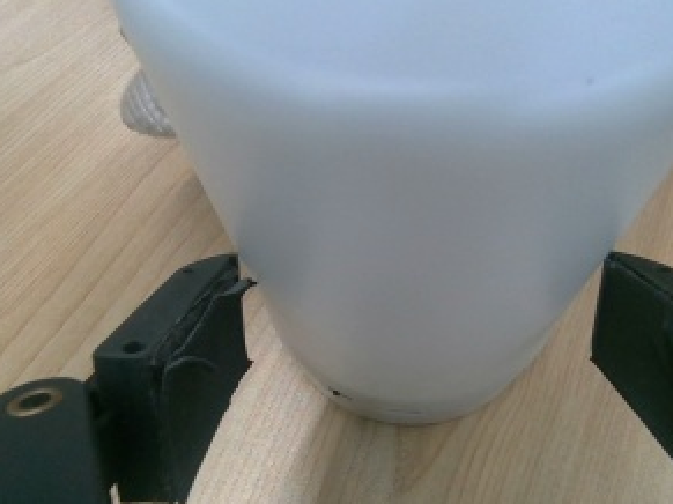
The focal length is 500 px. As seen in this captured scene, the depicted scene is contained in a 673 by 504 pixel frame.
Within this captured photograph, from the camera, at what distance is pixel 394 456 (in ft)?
0.467

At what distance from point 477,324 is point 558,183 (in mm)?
46

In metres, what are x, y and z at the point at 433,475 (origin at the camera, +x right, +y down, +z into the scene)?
(0.027, 0.063, 0.139)

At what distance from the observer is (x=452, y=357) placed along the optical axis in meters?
0.103

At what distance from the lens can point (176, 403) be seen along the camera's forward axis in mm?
72

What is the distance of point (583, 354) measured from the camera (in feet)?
0.497

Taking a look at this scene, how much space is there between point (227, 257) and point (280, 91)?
0.052 meters

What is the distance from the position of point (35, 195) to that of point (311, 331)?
160 millimetres

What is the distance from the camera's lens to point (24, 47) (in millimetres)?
245

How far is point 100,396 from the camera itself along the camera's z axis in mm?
69

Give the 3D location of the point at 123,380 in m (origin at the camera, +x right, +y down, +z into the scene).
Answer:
(-0.028, 0.017, 0.067)

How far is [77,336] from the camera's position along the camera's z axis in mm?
169

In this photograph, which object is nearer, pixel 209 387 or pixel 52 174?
pixel 209 387

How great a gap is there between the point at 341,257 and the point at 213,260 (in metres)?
0.038

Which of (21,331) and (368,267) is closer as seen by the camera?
(368,267)

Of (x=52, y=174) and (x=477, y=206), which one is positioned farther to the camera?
(x=52, y=174)

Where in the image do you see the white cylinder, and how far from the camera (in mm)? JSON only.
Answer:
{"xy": [433, 172], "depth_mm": 47}

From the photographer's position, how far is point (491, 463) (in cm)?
13.9
